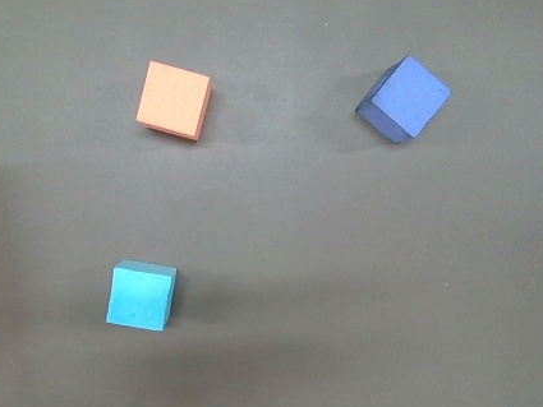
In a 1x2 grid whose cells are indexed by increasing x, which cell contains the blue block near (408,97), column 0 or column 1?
Column 1
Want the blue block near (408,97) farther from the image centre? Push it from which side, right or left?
Left
